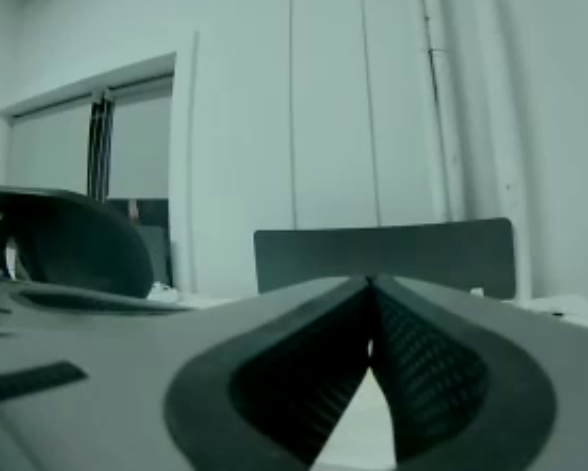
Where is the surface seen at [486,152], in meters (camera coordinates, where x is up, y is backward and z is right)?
(0.233, -0.875, 0.600)

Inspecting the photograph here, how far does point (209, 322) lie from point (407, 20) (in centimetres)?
117.5

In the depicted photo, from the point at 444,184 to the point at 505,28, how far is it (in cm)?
60.5

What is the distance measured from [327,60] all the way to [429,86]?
1.330ft

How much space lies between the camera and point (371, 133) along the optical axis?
3.355 feet

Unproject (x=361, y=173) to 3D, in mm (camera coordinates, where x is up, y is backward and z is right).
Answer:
(200, -1061, 220)

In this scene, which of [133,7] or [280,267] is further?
[133,7]

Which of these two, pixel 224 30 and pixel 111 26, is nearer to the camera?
pixel 224 30

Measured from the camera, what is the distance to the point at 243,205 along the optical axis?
4.128ft

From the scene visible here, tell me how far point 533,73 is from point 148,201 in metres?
1.829

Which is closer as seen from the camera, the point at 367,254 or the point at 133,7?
the point at 367,254

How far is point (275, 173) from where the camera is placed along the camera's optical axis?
1189mm

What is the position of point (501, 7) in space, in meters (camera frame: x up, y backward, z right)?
(0.752, -0.763, 0.700)

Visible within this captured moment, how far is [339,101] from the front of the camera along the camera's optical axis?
1.051m

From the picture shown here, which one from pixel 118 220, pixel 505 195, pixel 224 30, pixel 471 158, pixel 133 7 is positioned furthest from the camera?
pixel 133 7

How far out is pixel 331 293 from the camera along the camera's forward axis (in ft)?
0.365

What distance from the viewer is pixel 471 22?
2.657 feet

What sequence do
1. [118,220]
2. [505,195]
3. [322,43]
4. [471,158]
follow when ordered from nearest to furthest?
1. [118,220]
2. [505,195]
3. [471,158]
4. [322,43]

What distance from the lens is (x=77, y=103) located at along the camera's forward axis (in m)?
1.884

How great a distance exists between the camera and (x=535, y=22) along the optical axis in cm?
72.1

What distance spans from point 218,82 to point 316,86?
0.439 meters

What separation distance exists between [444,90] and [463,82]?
0.105m

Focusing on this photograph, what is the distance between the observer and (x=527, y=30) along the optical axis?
0.743m
